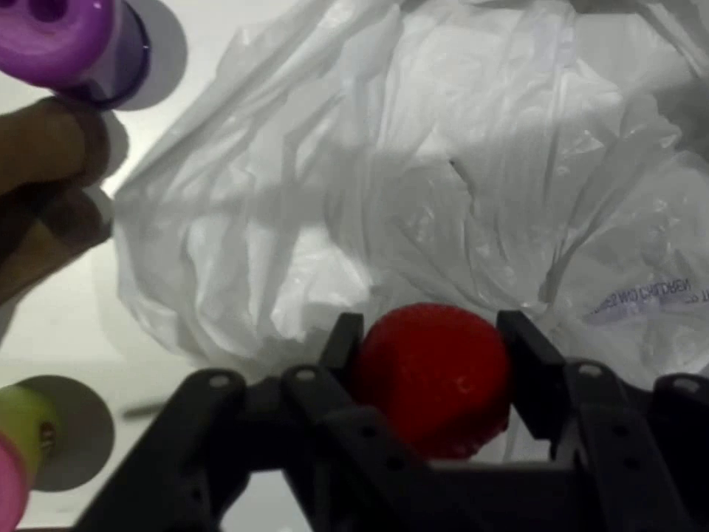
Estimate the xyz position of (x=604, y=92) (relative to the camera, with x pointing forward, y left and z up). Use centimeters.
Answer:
(24.3, -10.9, 7.6)

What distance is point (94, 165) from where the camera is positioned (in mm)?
209

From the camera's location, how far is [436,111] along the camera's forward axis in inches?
9.12

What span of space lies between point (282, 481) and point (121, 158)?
0.528 ft

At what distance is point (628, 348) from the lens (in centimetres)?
25.0

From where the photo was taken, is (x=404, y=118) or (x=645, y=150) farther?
(x=645, y=150)

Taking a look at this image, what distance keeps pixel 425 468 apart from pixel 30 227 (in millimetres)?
176

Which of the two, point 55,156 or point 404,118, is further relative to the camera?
point 404,118

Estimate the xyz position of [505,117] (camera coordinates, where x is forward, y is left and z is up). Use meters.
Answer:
(0.236, -0.065, 0.064)

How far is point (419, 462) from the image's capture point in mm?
89

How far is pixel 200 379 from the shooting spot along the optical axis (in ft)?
0.385

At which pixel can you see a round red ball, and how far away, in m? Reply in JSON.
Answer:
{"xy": [430, 385], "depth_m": 0.134}

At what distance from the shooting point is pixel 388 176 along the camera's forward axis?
0.227 metres

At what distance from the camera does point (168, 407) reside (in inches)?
4.27

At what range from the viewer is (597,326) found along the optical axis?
0.812 feet

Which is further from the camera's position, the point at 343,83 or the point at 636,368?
the point at 636,368

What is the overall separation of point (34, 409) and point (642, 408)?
21.5 cm

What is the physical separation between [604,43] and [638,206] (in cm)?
7.2
